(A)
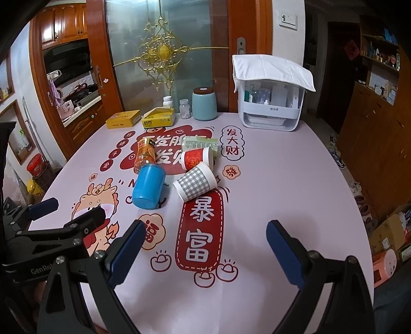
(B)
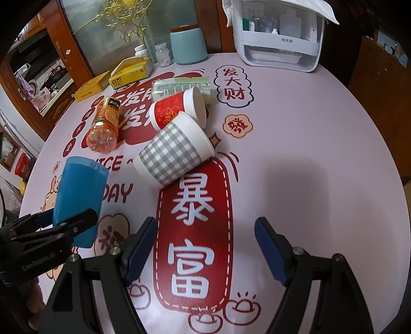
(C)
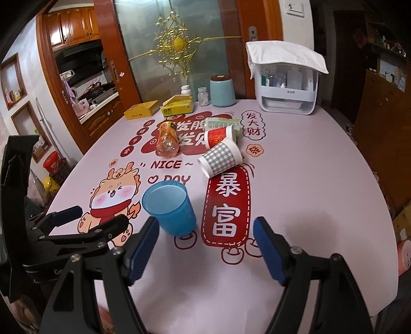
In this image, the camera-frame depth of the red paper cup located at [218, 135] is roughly 39 centimetres.
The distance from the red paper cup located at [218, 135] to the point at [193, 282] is 33 centimetres.
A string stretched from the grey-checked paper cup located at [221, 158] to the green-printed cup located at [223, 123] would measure 15 centimetres.
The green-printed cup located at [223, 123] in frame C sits 43 centimetres from the camera.
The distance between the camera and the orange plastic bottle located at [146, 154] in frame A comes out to 42 centimetres.
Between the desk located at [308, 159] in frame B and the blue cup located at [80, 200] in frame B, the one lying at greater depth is the desk.
